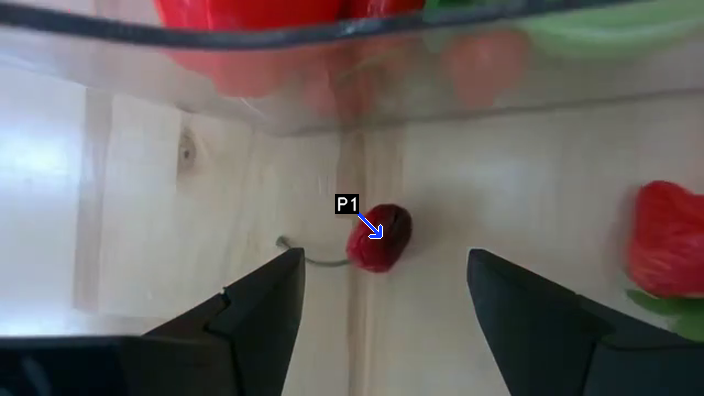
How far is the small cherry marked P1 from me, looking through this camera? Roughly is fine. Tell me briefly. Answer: 11 cm from the camera.
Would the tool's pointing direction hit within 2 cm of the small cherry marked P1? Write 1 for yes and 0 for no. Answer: 1
